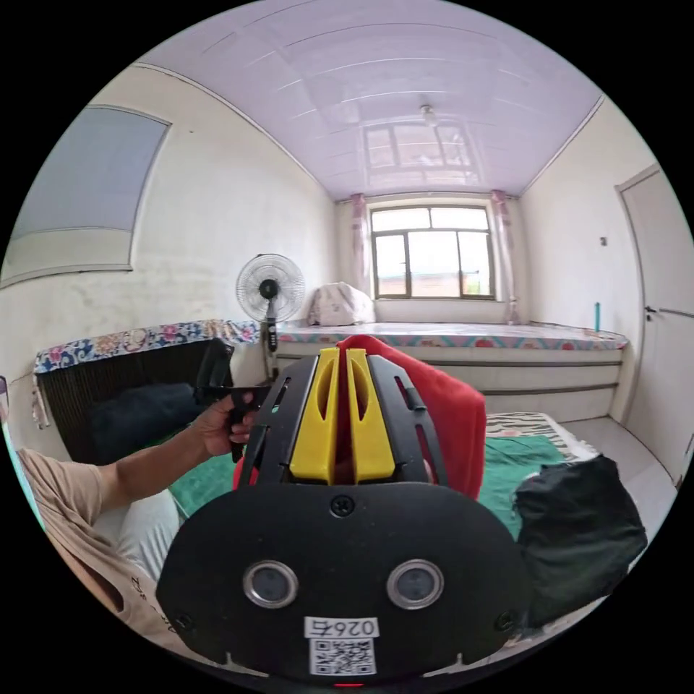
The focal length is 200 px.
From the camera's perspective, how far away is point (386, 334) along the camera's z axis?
1841mm

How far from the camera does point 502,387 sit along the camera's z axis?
1.585m

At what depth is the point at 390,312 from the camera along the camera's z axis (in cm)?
406.0

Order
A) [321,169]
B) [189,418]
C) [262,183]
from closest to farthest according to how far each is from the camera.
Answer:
1. [189,418]
2. [262,183]
3. [321,169]

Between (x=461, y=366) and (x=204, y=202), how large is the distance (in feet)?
9.543

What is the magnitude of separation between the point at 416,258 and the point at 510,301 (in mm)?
2156

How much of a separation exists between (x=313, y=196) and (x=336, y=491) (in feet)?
14.218

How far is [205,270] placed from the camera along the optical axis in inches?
60.40

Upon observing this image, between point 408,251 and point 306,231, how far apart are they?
7.118ft

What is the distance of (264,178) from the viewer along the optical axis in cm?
201.1

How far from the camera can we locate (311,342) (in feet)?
6.894

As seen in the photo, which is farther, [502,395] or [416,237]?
[416,237]

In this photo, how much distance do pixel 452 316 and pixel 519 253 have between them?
2.053m

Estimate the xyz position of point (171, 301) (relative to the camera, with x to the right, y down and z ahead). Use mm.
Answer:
(-1453, -407, 1248)

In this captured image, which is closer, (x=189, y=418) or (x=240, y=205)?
(x=189, y=418)

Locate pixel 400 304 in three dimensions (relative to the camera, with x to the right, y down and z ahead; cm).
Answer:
(102.5, -94.5, 399.2)

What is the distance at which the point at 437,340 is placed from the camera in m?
1.710

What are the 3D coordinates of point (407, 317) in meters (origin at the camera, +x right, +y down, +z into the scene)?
(1.147, -0.676, 3.968)

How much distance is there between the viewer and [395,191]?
356.4 centimetres

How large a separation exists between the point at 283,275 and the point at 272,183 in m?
1.919

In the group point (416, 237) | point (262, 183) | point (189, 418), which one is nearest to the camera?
point (189, 418)

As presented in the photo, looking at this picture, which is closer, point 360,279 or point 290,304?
point 290,304

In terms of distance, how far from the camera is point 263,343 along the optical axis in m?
2.272
